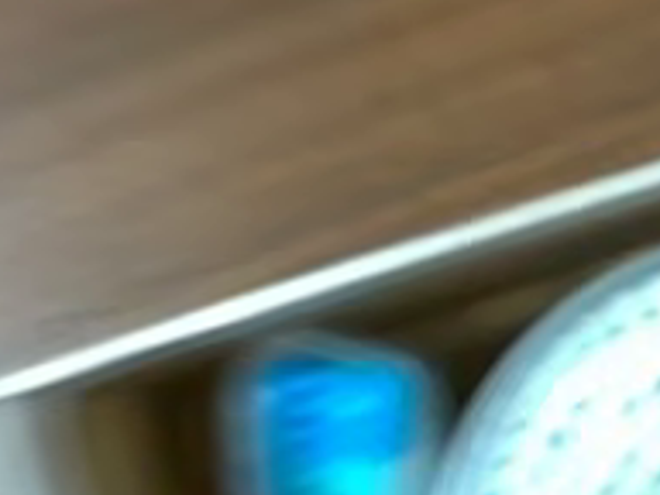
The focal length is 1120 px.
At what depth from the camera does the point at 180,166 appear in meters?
0.229

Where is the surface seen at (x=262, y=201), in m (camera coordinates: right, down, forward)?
(-0.012, -0.009, 0.225)

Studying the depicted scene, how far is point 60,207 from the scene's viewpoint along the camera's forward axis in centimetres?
23.2

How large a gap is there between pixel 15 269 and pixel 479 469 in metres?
0.129

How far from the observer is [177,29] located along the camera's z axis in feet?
0.758

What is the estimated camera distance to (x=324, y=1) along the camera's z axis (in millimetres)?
227

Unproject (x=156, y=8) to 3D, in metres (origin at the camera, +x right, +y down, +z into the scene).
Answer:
(-0.032, -0.046, 0.232)

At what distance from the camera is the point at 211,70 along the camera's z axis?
0.229 metres

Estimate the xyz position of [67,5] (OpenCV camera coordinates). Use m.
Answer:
(-0.048, -0.046, 0.235)

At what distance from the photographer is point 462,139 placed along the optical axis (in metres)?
0.220

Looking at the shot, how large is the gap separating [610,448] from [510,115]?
102 mm

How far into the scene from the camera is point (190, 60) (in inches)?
9.05

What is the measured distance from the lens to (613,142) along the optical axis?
215 millimetres

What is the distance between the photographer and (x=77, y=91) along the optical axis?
0.233 metres
